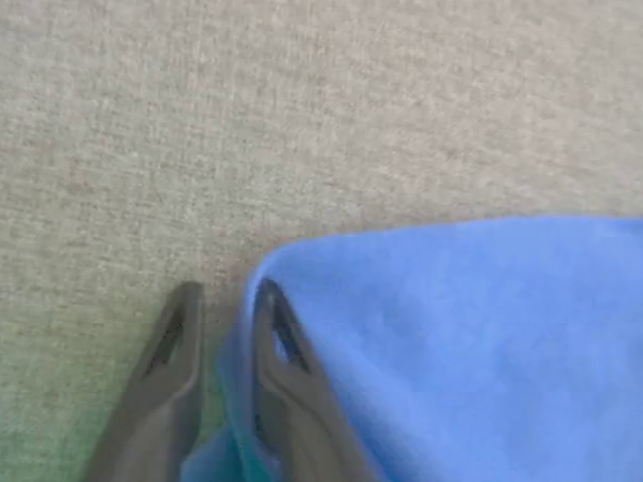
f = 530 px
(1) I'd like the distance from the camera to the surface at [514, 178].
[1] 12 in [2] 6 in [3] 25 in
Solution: 2
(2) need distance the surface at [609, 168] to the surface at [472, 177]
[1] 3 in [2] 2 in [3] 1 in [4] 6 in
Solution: 2
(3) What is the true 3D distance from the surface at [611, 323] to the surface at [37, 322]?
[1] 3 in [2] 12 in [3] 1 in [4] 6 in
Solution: 4
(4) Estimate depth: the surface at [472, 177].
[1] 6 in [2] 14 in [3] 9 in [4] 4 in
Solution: 1
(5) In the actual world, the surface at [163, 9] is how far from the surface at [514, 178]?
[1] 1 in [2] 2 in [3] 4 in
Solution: 3
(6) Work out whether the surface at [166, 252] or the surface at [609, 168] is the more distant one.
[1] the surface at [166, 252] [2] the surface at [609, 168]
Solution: 2
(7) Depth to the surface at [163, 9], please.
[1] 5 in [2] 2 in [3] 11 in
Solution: 1
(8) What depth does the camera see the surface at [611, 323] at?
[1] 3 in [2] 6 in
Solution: 2
